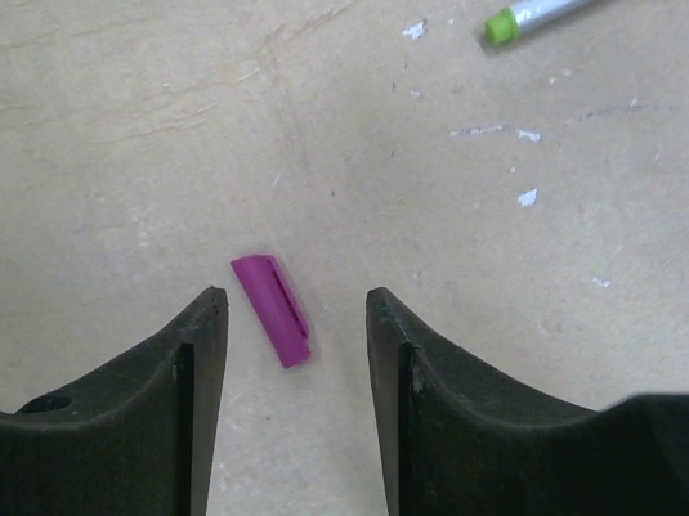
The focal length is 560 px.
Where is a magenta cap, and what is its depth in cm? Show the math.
Position in the image: (258, 272)
Endpoints: (251, 256), (303, 361)
Size in pixels = √((303 − 251)² + (361 − 256)²) = 117 px
Real size ≈ 4.1 cm
Distance from the camera = focal length × real size / size in pixels = 560 × 4.1 / 117 = 19.6 cm
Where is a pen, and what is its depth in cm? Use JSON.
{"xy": [554, 7], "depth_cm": 18.2}
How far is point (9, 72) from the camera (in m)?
0.22
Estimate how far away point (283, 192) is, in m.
0.20
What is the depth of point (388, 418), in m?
0.12
